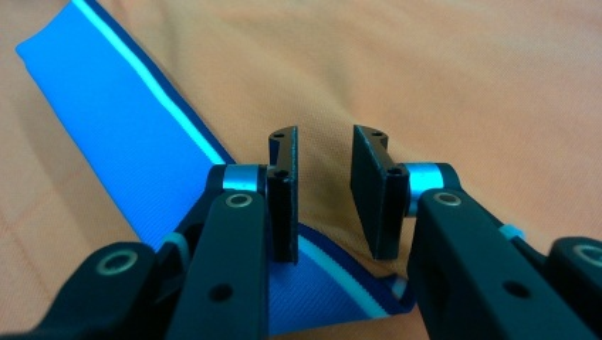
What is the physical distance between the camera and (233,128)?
141 millimetres

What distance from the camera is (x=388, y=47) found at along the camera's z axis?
0.155m

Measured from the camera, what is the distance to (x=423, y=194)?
75 mm

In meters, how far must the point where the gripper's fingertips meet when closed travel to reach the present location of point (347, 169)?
0.018

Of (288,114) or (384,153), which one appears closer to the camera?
(384,153)

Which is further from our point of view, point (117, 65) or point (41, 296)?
point (117, 65)

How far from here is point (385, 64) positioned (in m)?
0.152

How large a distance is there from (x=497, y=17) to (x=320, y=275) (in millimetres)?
163

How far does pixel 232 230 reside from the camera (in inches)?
2.52

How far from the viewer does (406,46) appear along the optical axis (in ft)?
0.508

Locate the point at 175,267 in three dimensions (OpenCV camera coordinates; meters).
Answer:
(-0.026, 0.020, 0.064)

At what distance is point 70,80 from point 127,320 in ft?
0.505

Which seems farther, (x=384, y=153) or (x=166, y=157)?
(x=166, y=157)

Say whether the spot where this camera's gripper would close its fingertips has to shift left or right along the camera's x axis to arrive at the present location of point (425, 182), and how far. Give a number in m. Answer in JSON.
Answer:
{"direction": "right", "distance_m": 0.024}

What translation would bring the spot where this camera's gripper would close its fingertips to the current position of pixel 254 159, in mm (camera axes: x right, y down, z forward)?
(-28, -11, 21)

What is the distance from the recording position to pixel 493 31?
0.156m

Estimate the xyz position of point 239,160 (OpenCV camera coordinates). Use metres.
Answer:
(-0.027, -0.004, 0.134)

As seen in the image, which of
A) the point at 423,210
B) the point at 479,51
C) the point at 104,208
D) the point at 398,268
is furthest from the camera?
the point at 479,51

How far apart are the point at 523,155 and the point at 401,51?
0.073 metres

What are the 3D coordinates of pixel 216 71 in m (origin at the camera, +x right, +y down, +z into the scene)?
(-0.042, -0.049, 0.154)

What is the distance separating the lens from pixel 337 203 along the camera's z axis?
0.120 meters

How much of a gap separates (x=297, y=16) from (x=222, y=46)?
0.044 m

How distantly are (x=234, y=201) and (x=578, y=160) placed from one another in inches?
5.35

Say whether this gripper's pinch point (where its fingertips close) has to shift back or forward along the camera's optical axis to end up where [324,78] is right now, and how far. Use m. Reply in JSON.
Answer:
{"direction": "forward", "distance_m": 0.038}

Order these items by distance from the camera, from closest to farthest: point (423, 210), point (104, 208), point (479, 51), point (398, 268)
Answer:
point (423, 210) → point (398, 268) → point (104, 208) → point (479, 51)

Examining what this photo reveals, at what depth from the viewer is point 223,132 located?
141 millimetres

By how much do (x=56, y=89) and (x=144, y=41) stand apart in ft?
0.163
